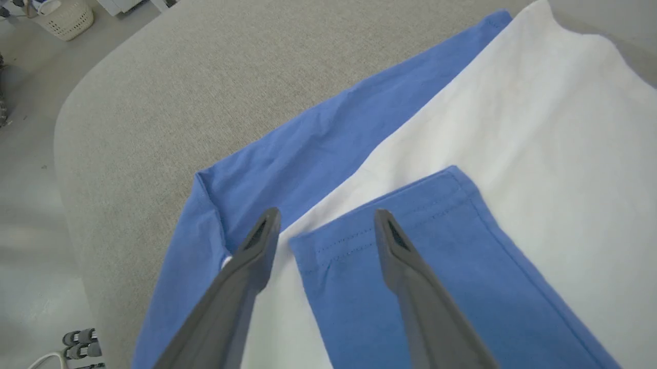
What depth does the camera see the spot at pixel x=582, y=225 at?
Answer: about 12.5 centimeters
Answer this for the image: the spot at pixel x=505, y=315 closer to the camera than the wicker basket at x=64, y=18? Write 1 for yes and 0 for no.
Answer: 1
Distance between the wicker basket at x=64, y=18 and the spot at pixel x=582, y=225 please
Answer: about 191.1 centimeters
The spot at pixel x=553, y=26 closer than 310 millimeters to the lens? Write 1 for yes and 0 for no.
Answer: 1
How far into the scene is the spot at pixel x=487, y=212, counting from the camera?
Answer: about 13.5 centimeters
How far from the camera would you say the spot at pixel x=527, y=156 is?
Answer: about 14.5 centimeters
